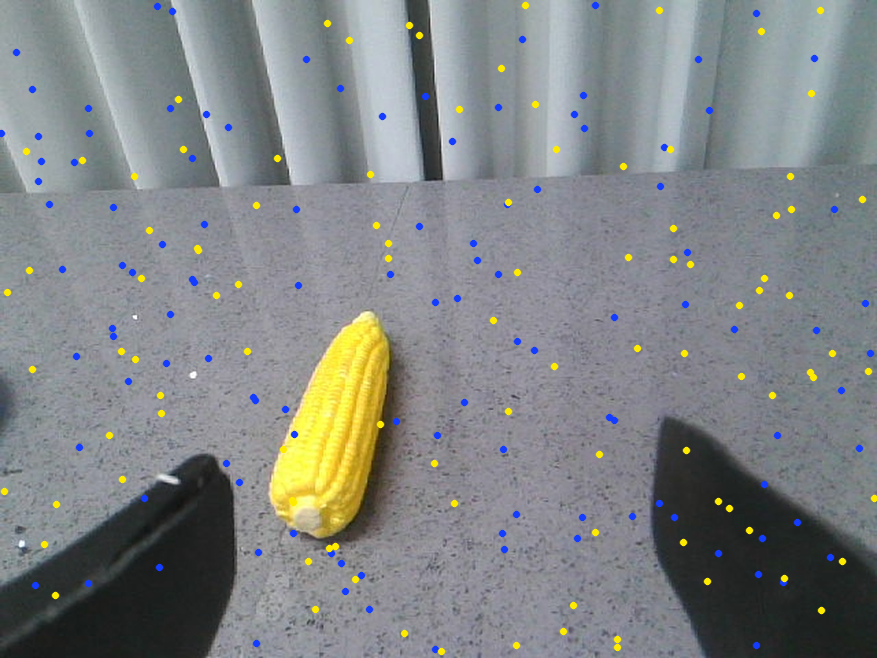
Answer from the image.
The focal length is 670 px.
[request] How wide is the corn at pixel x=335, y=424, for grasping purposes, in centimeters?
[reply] 4.9 centimetres wide.
